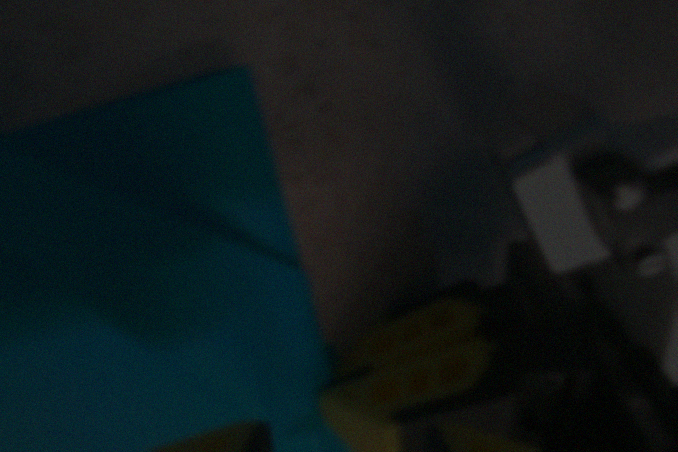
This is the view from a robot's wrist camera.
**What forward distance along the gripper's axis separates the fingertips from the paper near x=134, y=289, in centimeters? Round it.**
3 cm

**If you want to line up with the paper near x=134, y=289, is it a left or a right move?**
left

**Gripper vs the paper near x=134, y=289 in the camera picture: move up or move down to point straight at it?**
up

